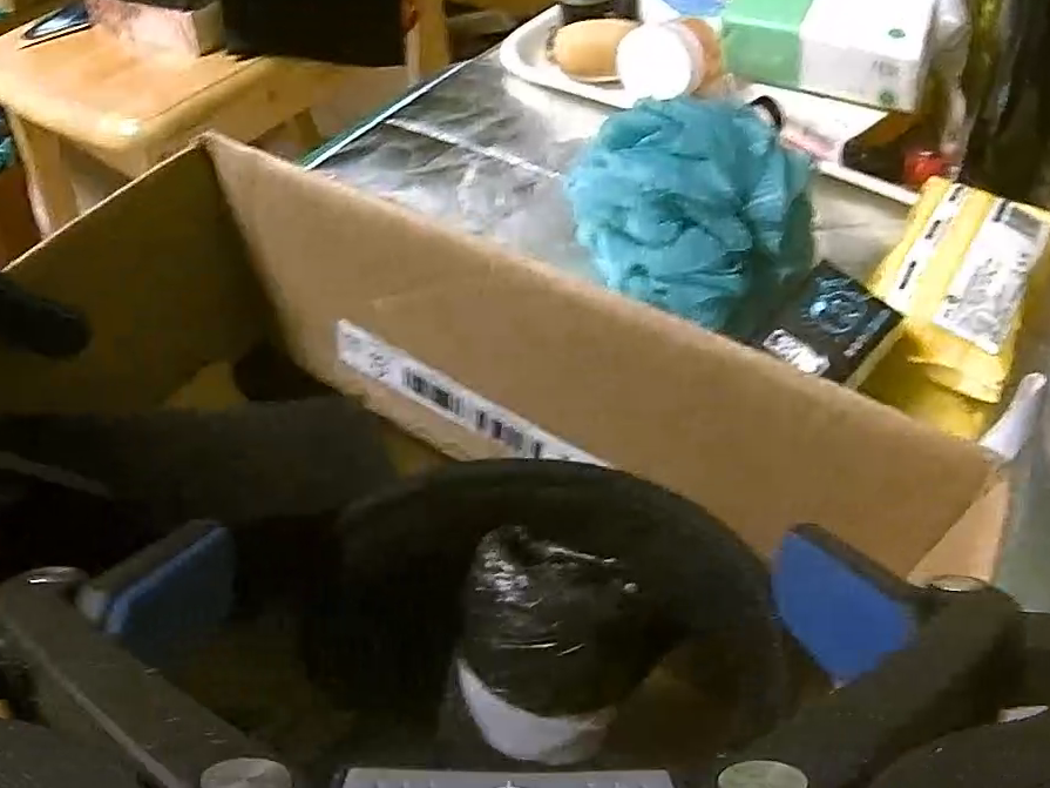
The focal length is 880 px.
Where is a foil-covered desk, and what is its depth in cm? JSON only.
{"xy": [439, 139], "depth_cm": 57.7}
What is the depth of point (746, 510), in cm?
21.3
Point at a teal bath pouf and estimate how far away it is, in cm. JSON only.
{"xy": [685, 209], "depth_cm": 38.4}
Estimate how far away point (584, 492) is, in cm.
22.2
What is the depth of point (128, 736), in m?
0.058
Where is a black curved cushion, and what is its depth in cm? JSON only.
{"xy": [556, 503], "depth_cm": 22.4}
